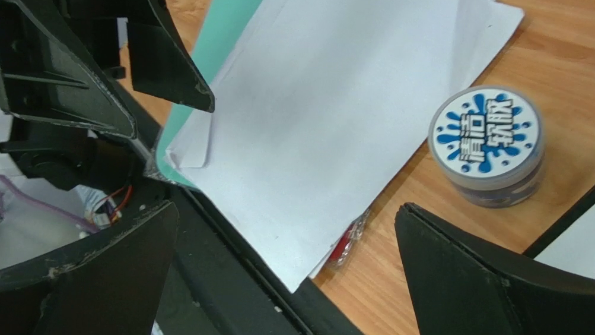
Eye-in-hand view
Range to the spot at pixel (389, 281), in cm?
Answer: It's about 30.6 cm away.
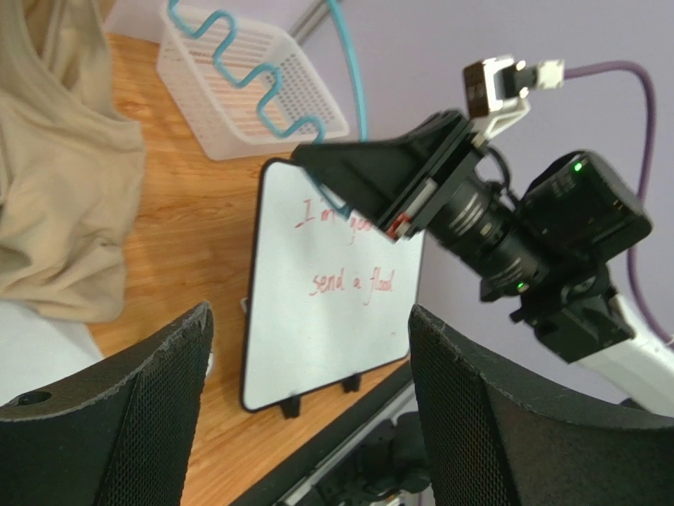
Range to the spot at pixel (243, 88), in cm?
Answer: It's about 90.7 cm away.
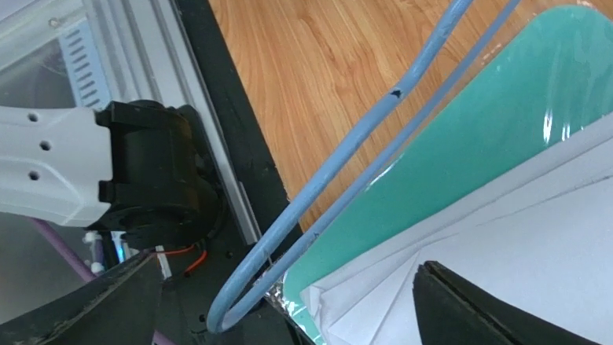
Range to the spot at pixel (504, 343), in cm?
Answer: It's about 8.5 cm away.
